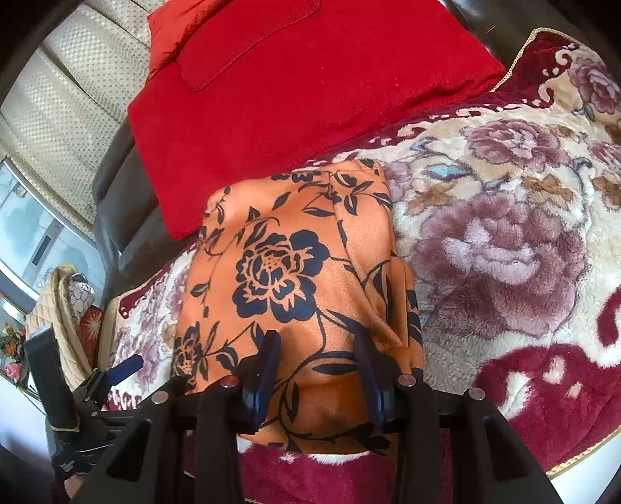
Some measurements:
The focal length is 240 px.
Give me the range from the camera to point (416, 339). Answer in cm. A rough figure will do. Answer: 11 centimeters
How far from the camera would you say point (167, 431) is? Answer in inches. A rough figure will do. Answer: 2 inches
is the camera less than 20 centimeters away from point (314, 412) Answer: yes
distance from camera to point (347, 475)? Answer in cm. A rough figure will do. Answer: 11 centimeters
